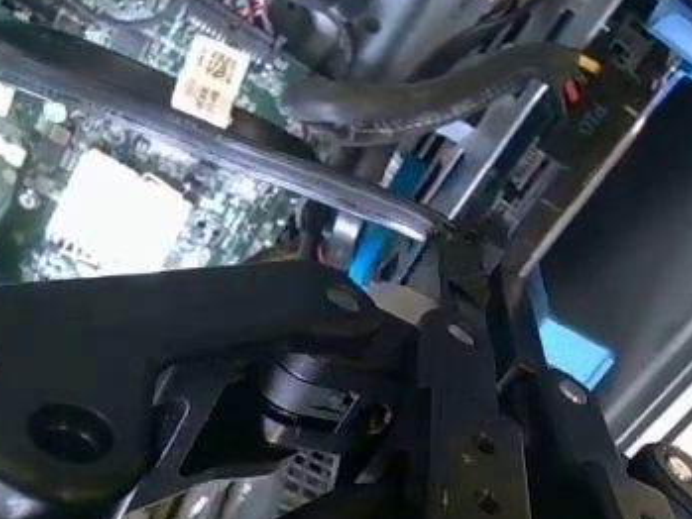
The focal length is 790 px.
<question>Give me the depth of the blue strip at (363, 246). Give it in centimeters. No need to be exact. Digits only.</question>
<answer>22</answer>
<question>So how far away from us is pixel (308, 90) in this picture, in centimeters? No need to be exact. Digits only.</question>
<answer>13</answer>
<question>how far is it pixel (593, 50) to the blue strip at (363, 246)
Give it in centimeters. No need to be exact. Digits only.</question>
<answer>9</answer>
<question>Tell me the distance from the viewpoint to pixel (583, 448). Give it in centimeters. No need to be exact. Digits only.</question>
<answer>10</answer>
